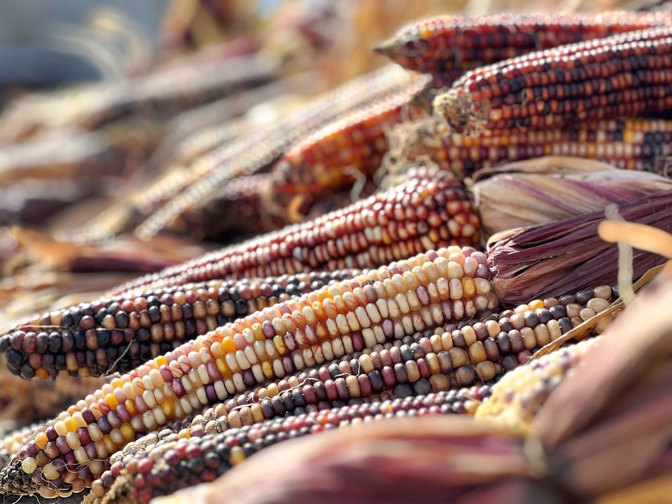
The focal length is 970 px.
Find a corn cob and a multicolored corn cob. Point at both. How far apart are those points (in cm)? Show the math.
Corn cob: pixel (414, 363), depth ~ 34.8 cm
Multicolored corn cob: pixel (344, 236), depth ~ 41.9 cm
Offset across the image ~ 5.2 cm
Depth offset = 41.9 - 34.8 = 7.1 cm
Total distance = sqrt(offset across the image**2 + depth offset**2) = sqrt(5.2**2 + 7.1**2) = 8.8 cm
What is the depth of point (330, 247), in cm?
42.2
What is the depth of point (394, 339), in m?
0.363
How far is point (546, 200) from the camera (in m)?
0.397
